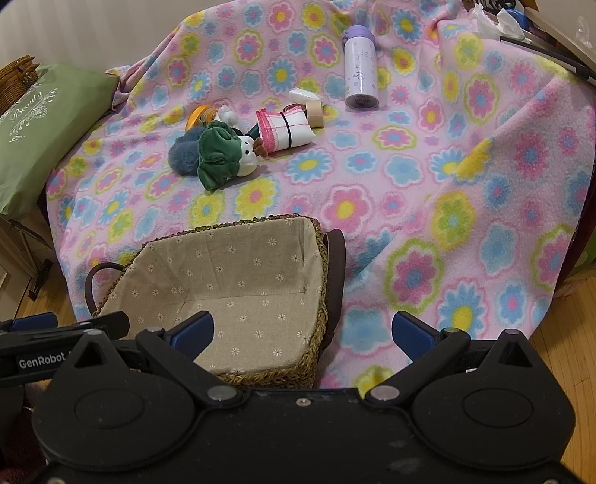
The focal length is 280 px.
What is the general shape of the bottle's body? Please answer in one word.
Cylindrical

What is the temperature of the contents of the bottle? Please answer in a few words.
Cannot be determined from the photo.

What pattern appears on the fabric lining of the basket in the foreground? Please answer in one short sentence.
The beige lining is decorated with small white flowers.

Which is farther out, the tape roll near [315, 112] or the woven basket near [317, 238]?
The tape roll

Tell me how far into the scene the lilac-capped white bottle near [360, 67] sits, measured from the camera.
42.2 centimetres

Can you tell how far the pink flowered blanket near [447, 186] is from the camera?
24.5 centimetres

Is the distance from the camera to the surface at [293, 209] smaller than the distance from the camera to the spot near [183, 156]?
Yes

